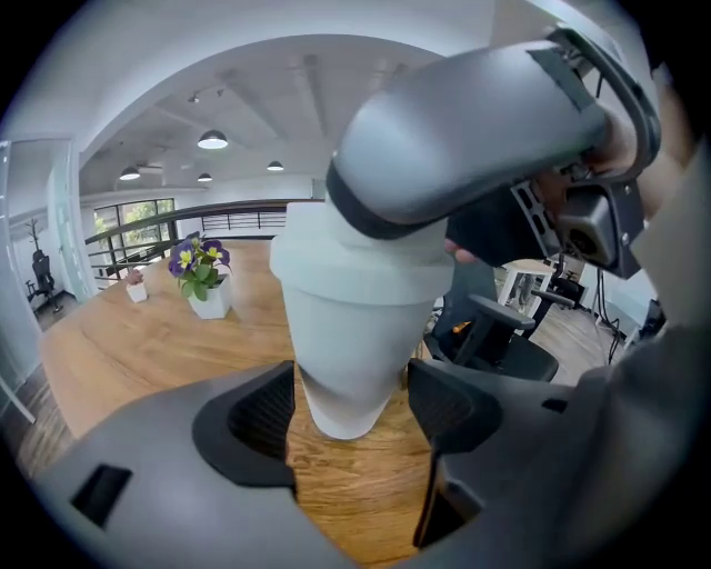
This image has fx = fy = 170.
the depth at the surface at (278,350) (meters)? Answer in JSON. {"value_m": 0.220}
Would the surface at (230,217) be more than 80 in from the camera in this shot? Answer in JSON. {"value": true}
